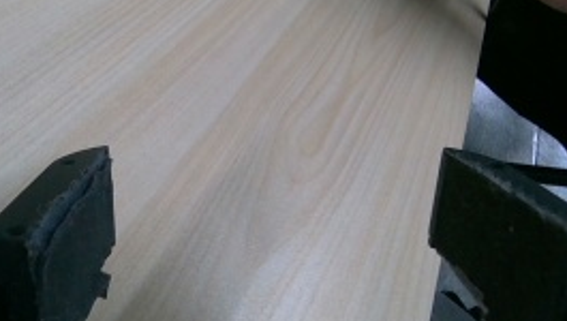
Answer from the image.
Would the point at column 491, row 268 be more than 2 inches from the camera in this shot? yes
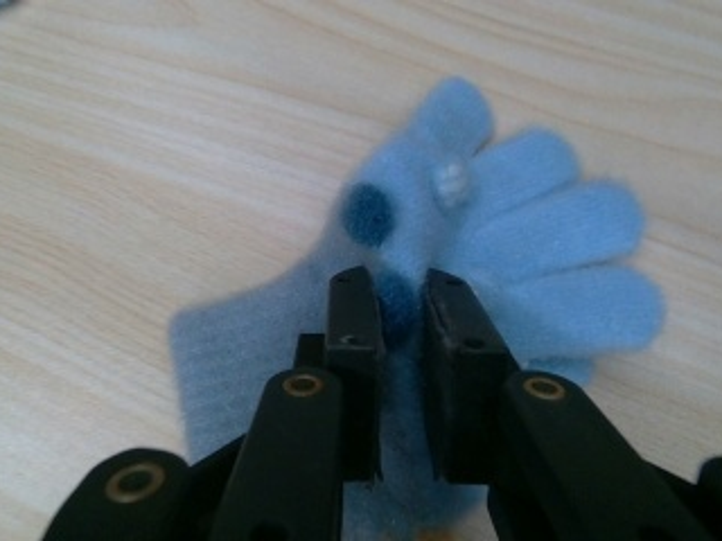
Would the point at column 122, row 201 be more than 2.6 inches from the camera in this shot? yes
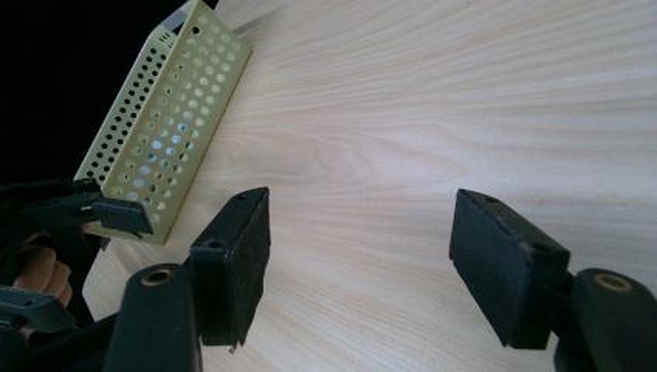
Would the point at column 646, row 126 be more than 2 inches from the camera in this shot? yes
